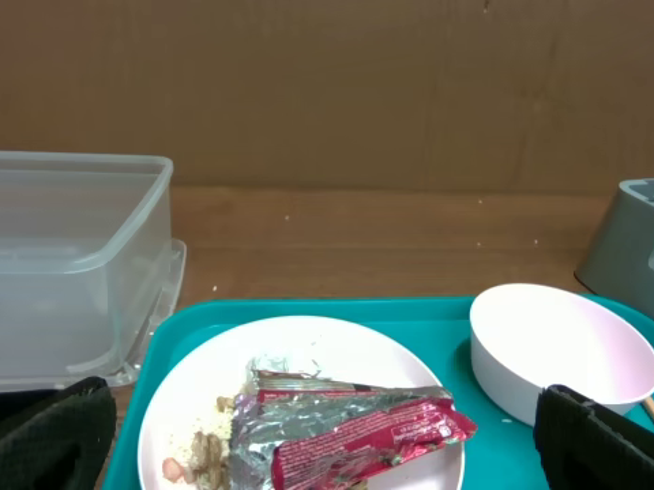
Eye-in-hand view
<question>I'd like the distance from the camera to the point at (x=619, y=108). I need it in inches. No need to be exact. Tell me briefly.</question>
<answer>Close to 23 in.</answer>
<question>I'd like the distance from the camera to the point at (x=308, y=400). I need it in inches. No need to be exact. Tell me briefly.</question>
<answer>Close to 9 in.</answer>
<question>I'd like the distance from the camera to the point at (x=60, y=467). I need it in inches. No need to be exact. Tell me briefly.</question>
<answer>Close to 3 in.</answer>
